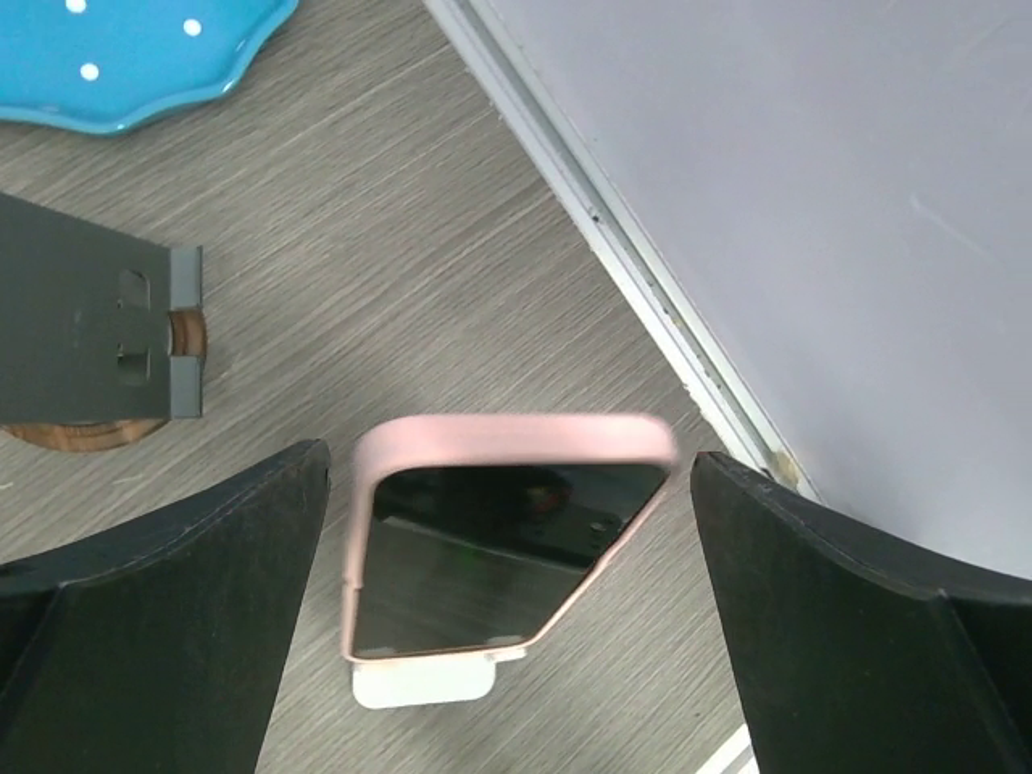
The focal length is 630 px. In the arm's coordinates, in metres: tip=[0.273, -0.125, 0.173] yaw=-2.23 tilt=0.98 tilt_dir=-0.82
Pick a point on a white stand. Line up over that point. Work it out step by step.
White stand: at (428, 678)
Spot straight below the gripper: (506, 462)
Error right in the image: about -0.003 m
Error up in the image: about -0.104 m
Image right, in the arm's axes = (cos(yaw), sin(yaw)) = (cos(-2.23), sin(-2.23)) = (-0.612, -0.790)
Image up, in the arm's axes = (-sin(yaw), cos(yaw)) = (0.790, -0.612)
Move = error right * image right + error up * image up = -0.003 * (-0.612, -0.790) + (-0.104) * (0.790, -0.612) = (-0.080, 0.066) m
New position = tip + move = (0.273, -0.125) + (-0.080, 0.066) = (0.193, -0.059) m
Distance to move = sqrt((-0.080)^2 + 0.066^2) = 0.104 m
Lined up to begin with (within 0.02 m)? 0.104 >= 0.02, so no
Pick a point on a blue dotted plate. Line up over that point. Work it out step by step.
Blue dotted plate: at (87, 65)
Spot straight below the gripper: (506, 462)
Error right in the image: about -0.152 m
Error up in the image: about 0.162 m
Image right, in the arm's axes = (cos(yaw), sin(yaw)) = (cos(-2.23), sin(-2.23)) = (-0.612, -0.790)
Image up, in the arm's axes = (-sin(yaw), cos(yaw)) = (0.790, -0.612)
Move = error right * image right + error up * image up = -0.152 * (-0.612, -0.790) + 0.162 * (0.790, -0.612) = (0.221, 0.021) m
New position = tip + move = (0.273, -0.125) + (0.221, 0.021) = (0.494, -0.104) m
Distance to move = sqrt(0.221^2 + 0.021^2) = 0.222 m
Lined up to begin with (within 0.02 m)? 0.222 >= 0.02, so no
